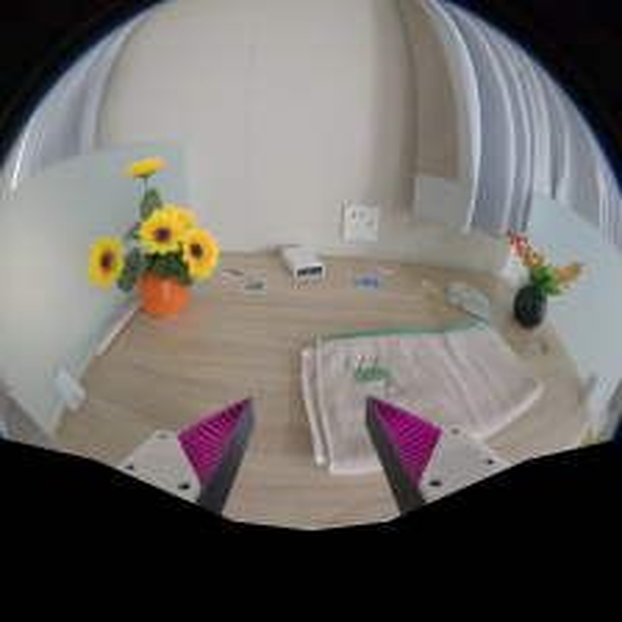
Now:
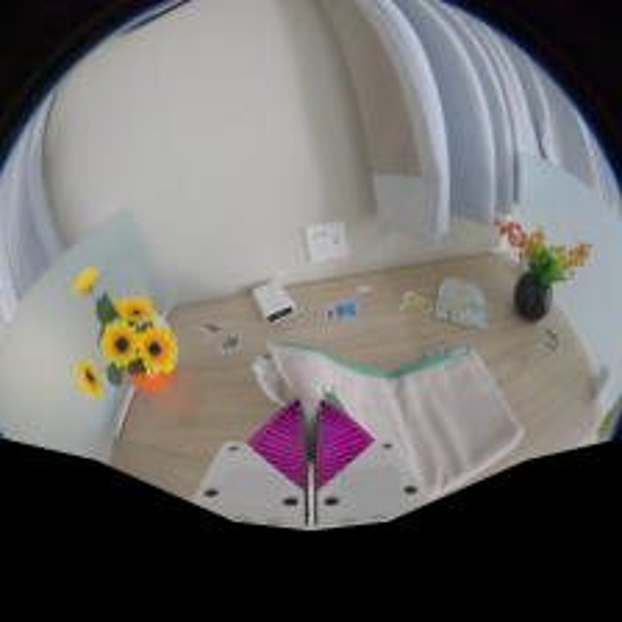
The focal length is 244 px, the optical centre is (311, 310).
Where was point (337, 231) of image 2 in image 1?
[372, 216]
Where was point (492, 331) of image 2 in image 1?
[495, 325]
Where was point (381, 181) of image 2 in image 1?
[423, 180]
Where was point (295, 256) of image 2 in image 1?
[329, 229]
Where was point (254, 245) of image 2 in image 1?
[295, 208]
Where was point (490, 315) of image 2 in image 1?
[493, 313]
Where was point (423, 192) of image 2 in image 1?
[458, 193]
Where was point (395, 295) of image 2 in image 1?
[413, 281]
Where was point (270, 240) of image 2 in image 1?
[312, 207]
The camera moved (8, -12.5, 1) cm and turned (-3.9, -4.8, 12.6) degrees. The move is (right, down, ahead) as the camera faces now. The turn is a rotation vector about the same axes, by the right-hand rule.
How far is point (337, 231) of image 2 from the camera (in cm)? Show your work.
Same point in image 1: (372, 216)
Lens distortion: too large to triangulate
Depth by eye: about 50.8 cm
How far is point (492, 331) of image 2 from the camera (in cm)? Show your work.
Same point in image 1: (495, 325)
Lens distortion: too large to triangulate
Depth by eye: about 35.9 cm
